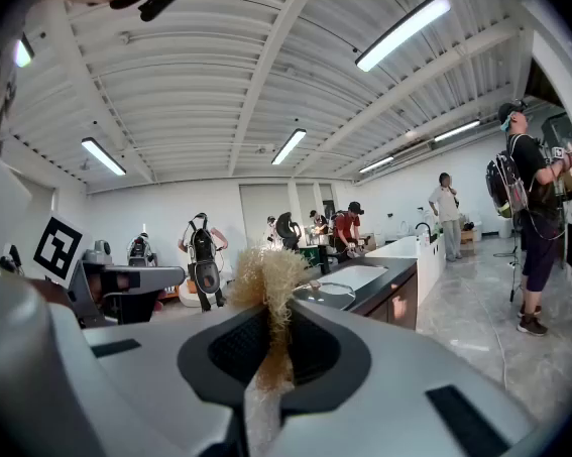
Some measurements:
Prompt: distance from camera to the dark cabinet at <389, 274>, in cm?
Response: about 65 cm

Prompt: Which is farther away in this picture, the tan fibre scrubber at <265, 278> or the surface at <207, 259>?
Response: the surface at <207, 259>

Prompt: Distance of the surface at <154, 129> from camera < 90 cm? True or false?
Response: false

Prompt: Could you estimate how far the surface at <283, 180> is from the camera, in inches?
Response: about 173 in

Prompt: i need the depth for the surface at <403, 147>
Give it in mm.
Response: about 3065 mm

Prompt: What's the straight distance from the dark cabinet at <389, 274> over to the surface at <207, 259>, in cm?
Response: about 211 cm

